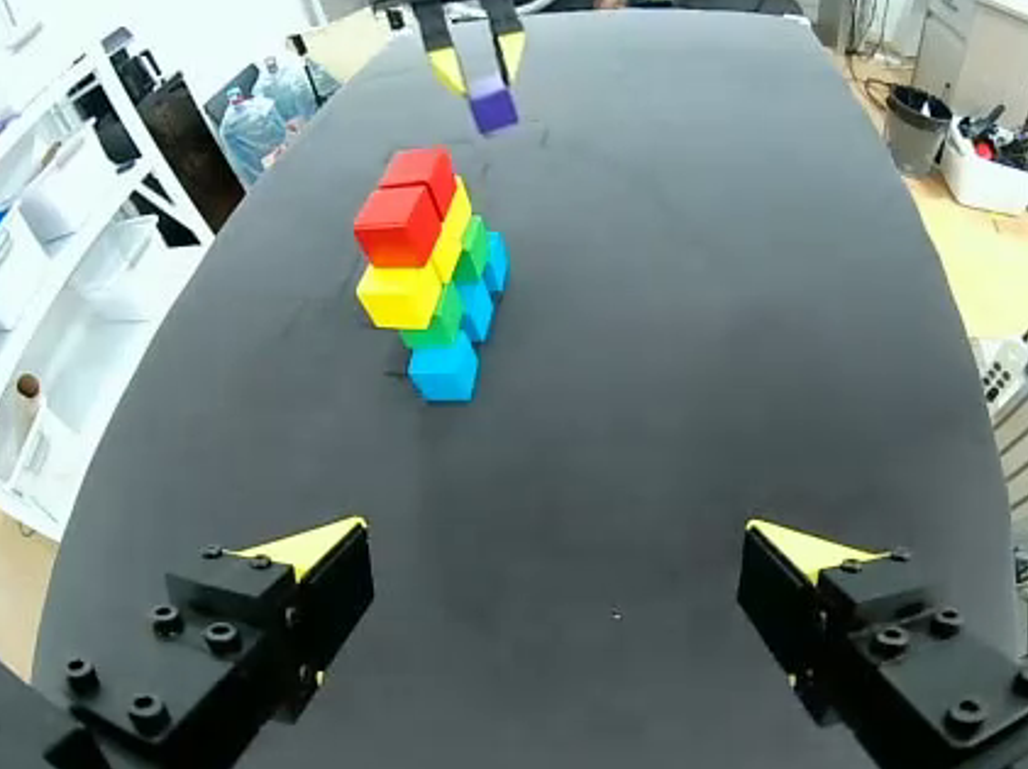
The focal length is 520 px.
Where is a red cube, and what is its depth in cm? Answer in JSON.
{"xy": [396, 220], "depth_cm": 22.8}
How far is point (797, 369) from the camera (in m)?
0.284
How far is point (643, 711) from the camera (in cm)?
18.8
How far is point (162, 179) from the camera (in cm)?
128.1
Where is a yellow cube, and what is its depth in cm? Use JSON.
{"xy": [396, 299], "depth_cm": 24.5}
